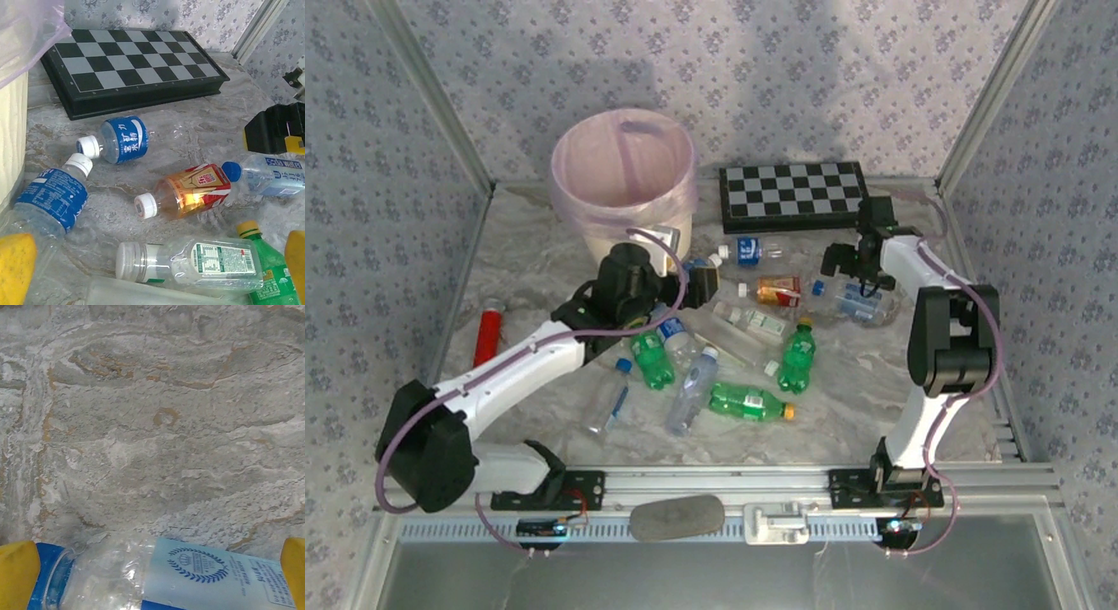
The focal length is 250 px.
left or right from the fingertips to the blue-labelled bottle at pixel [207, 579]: right
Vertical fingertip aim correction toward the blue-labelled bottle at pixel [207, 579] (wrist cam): down
